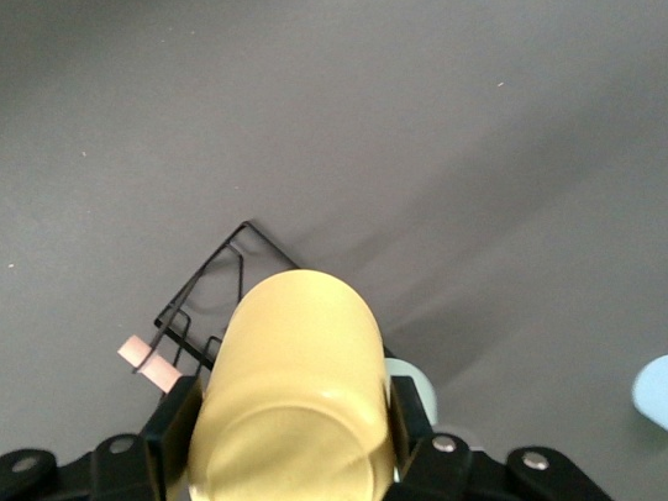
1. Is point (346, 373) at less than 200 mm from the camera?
Yes.
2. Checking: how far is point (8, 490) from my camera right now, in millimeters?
The depth is 97 mm.
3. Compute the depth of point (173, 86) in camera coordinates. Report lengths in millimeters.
About 399 mm from the camera.
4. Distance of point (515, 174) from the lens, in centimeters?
Estimated at 44.2 cm.
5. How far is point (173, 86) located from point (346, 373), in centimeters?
Best guess: 33.9 cm.
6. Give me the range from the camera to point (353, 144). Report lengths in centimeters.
Depth: 42.4 cm.
